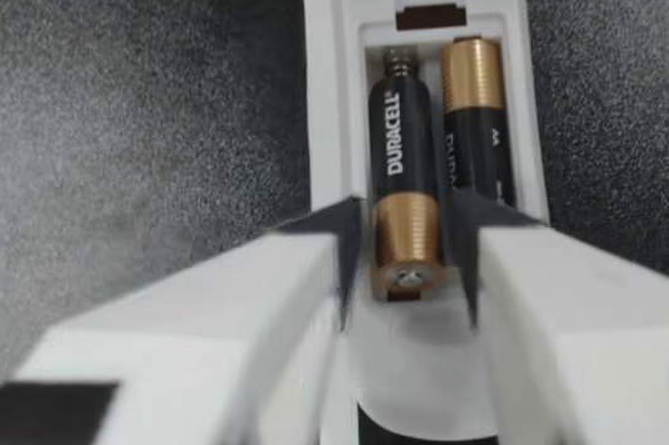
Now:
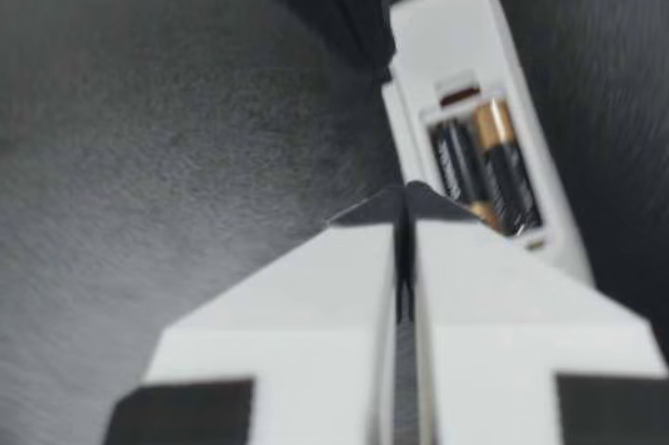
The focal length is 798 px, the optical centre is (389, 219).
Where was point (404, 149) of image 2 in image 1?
[319, 72]
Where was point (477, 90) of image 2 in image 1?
[459, 12]
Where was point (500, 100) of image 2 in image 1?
[492, 40]
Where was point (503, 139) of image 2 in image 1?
[483, 100]
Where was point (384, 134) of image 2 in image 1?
[292, 40]
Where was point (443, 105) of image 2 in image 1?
[401, 25]
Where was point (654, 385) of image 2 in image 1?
on the gripper
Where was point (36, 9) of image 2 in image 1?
out of view
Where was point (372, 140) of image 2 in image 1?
[271, 44]
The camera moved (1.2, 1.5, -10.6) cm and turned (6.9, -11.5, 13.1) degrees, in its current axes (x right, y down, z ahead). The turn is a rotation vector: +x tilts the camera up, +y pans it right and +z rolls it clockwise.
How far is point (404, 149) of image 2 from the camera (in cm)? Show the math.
Match in image 1: (319, 72)
Lens distortion: small
Corrected for the turn = (319, 72) rotated by (-6.9, 11.5, -13.1) degrees = (458, 170)
Parallax in x = 458 - 404 = 54 px
Pixels from centre = 458 - 389 = 69 px
Depth = (focal length * move right - pixels from centre * move ahead) / parallax = (798 * 1.2 - 69 * (-10.6)) / 54 = (957.6 - (-731.4)) / 54 = 1689 / 54 = 31.3 cm
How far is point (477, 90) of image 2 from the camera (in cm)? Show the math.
Match in image 1: (459, 12)
Lens distortion: small
Corrected for the turn = (459, 12) rotated by (-6.9, 11.5, -13.1) degrees = (581, 78)
Parallax in x = 581 - 477 = 104 px
Pixels from centre = 581 - 389 = 192 px
Depth = (focal length * move right - pixels from centre * move ahead) / parallax = (798 * 1.2 - 192 * (-10.6)) / 104 = (957.6 - (-2035.2)) / 104 = 2992.8 / 104 = 28.8 cm
